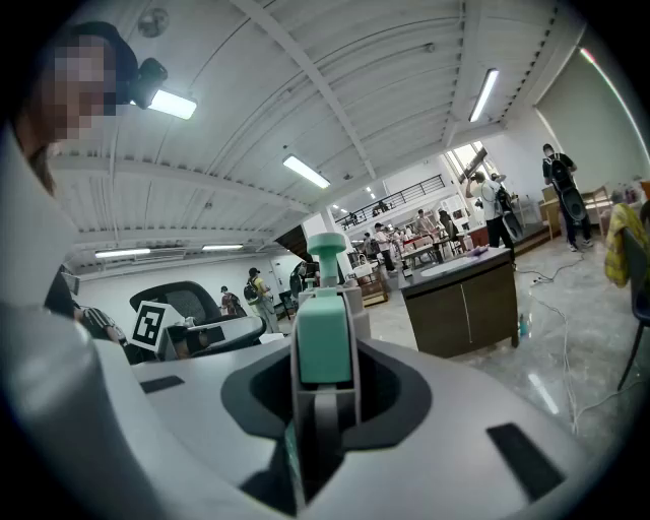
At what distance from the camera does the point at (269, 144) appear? Depth: 1.73 metres.
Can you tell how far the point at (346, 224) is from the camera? Somewhere near 5.98 metres.
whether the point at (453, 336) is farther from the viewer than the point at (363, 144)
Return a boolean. False
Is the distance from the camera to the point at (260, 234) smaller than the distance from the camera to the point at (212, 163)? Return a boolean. False
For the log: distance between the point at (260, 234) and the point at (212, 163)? The distance is about 3.01 metres.
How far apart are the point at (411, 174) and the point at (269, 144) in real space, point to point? Best guess: 5.18 metres.
